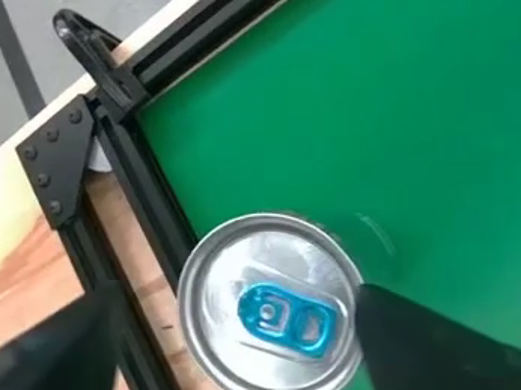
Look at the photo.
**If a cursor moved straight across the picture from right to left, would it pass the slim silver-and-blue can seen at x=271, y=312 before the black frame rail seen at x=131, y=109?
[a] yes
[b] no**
[a]

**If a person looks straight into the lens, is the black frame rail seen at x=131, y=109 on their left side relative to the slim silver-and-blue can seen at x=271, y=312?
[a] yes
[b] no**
[b]

